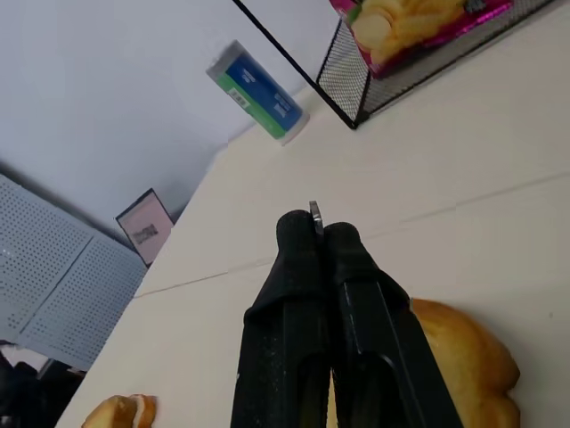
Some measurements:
Seen from the camera, the spot at pixel 406,118 lies at a depth of 12.4 inches.
The camera's distance to the spot at pixel 523,26 comes out to 10.5 inches.
Measured from the camera, the spot at pixel 450,26 is 12.6 inches away.
